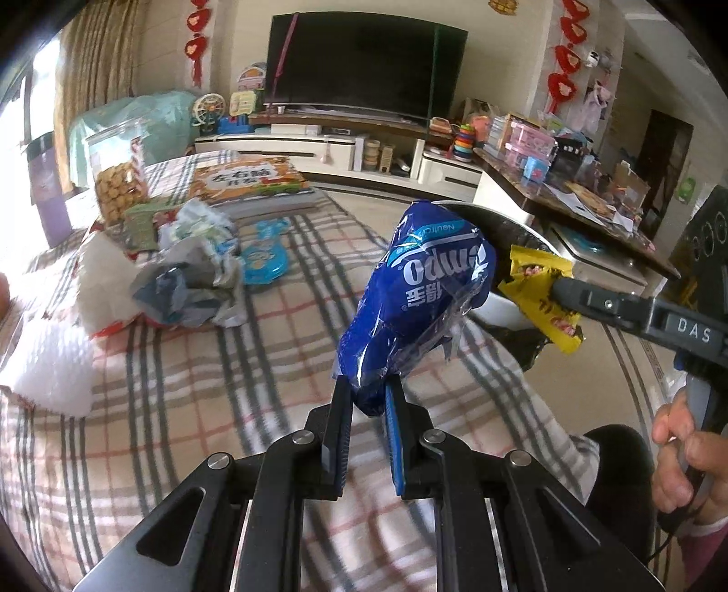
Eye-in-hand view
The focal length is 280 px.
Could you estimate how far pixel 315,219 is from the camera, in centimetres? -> around 29.6 centimetres
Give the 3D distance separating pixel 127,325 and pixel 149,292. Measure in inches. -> around 2.9 inches
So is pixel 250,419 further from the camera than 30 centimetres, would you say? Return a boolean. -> false
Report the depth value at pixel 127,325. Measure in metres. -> around 0.164 metres
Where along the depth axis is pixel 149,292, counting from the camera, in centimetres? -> around 13.3 centimetres
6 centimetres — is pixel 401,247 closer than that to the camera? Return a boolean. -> false
